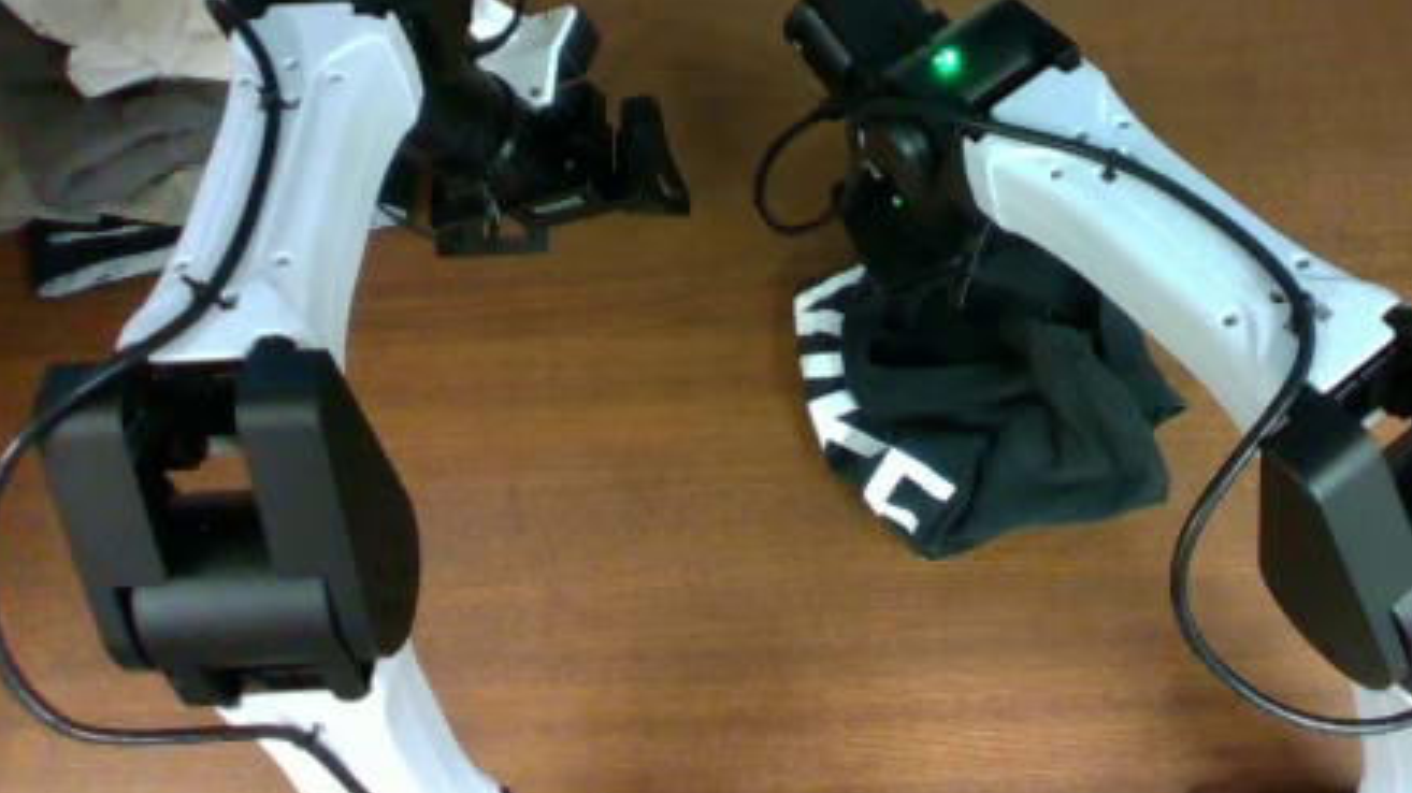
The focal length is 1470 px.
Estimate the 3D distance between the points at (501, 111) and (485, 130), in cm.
1.4
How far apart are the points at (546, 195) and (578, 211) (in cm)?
1.9
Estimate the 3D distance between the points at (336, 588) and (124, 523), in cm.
7.0
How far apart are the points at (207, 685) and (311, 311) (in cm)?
13.9
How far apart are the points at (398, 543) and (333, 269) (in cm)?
10.1
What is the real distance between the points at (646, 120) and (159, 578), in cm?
36.0
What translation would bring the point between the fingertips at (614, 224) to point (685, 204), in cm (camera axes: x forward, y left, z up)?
-2.7, -4.5, 1.1
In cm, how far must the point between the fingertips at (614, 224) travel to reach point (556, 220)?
8.7
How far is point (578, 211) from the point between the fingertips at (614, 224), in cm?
9.5
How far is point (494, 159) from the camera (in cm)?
73.0
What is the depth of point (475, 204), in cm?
77.2
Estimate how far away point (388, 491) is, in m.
0.52
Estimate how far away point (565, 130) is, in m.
0.77
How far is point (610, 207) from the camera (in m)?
0.76
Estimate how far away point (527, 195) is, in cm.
75.9
